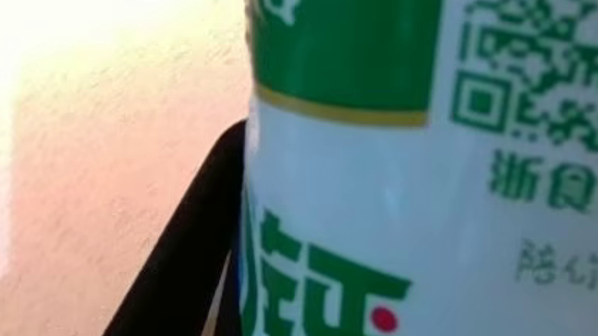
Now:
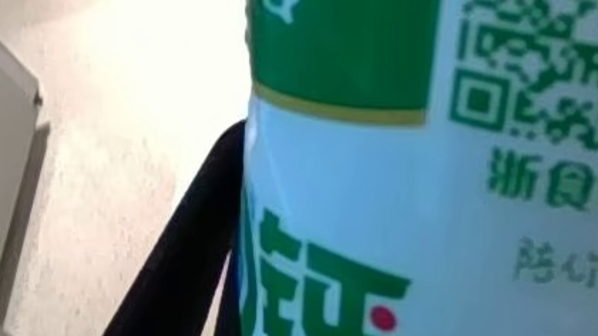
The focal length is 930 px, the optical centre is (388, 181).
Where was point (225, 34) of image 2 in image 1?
[1, 5]
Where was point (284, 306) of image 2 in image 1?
on the gripper
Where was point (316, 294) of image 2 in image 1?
on the gripper
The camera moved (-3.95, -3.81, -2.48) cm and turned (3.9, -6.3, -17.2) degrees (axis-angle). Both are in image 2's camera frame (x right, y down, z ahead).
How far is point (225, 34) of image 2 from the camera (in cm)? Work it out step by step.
In image 1: (1, 5)
Lens distortion: small
Without the rotation = (1, 5) rotated by (-3.9, 6.3, 17.2) degrees = (175, -12)
Parallax in x = 175 - 225 = -50 px
Pixels from centre = 175 - 388 = -213 px
Depth = (focal length * move right - pixels from centre * move ahead) / parallax = (930 * (-3.95) - (-213) * (-2.48)) / (-50) = (-3673.5 - 528.24) / (-50) = -4201.74 / (-50) = 84.0 cm
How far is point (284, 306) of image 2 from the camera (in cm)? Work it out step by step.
In image 1: it moves with the camera, so can't triangulate
Depth by eye ≈ 6.8 cm
